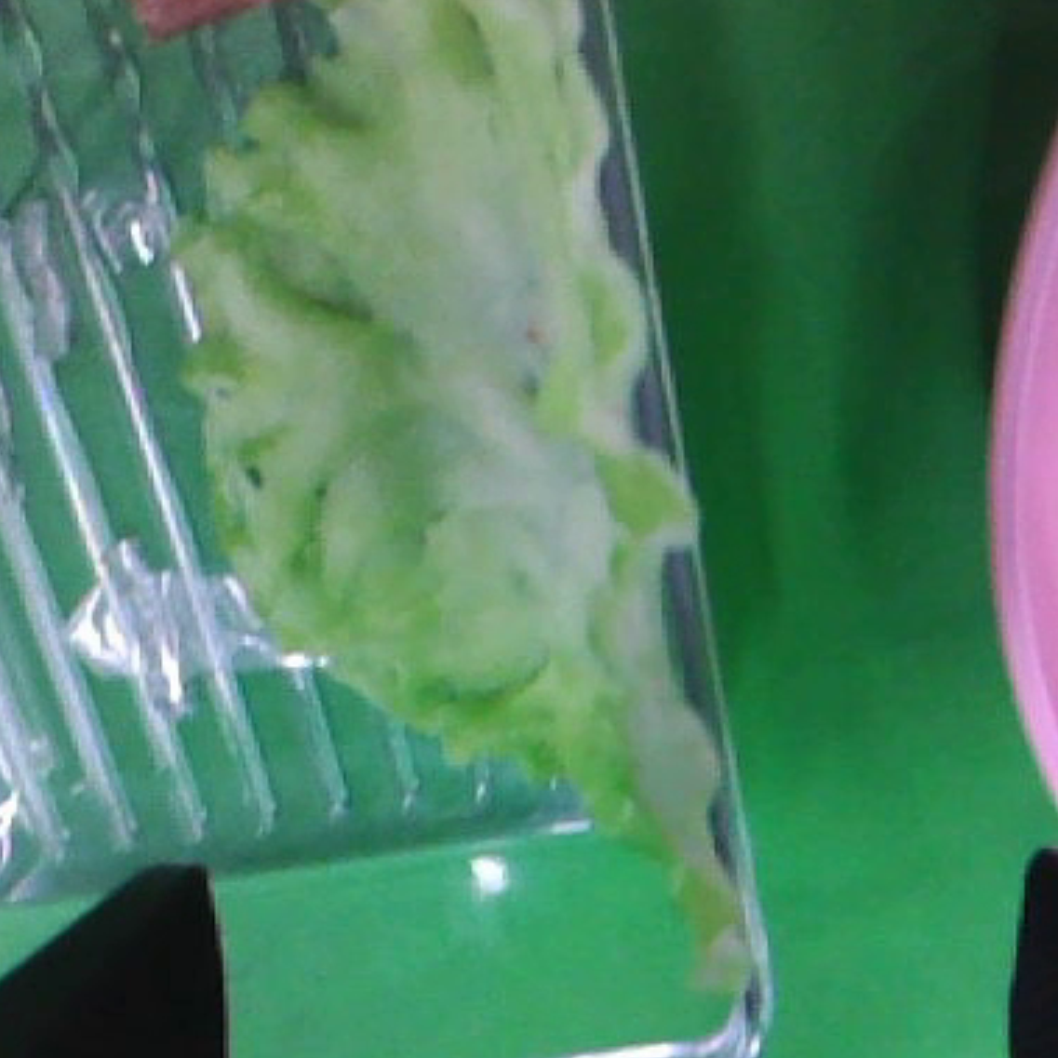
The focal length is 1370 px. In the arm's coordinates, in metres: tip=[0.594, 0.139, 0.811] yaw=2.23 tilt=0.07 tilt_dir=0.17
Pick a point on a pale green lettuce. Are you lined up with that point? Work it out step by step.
Pale green lettuce: at (453, 523)
Where the gripper would land: (622, 595)
Error right in the image ≈ -0.023 m
Error up in the image ≈ 0.011 m
Image right, in the arm's axes = (cos(yaw), sin(yaw)) = (cos(2.23), sin(2.23)) = (-0.612, 0.790)
Image up, in the arm's axes = (-sin(yaw), cos(yaw)) = (-0.790, -0.612)
Move = error right * image right + error up * image up = -0.023 * (-0.612, 0.790) + 0.011 * (-0.790, -0.612) = (0.005, -0.025) m
Goal = tip + move = (0.594, 0.139) + (0.005, -0.025) = (0.599, 0.114) m
Length of the move = sqrt(0.005^2 + (-0.025)^2) = 0.025 m
Lined up (within 0.02 m)? 0.025 >= 0.02, so no
